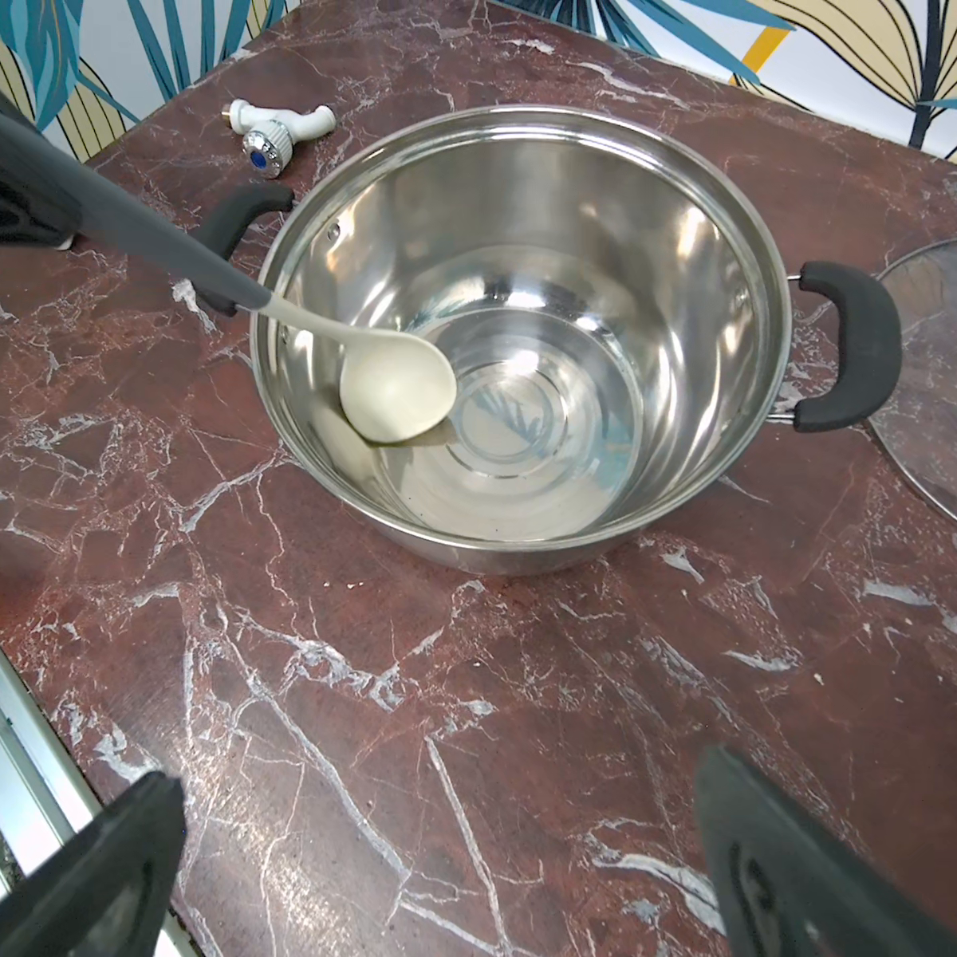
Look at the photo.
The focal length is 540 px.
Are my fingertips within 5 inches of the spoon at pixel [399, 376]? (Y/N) N
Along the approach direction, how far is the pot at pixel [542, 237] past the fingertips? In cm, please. 32.1 centimeters
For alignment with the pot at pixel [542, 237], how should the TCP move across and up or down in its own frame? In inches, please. 2.6 inches to the right / 2.3 inches up
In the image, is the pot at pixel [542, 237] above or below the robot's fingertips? above
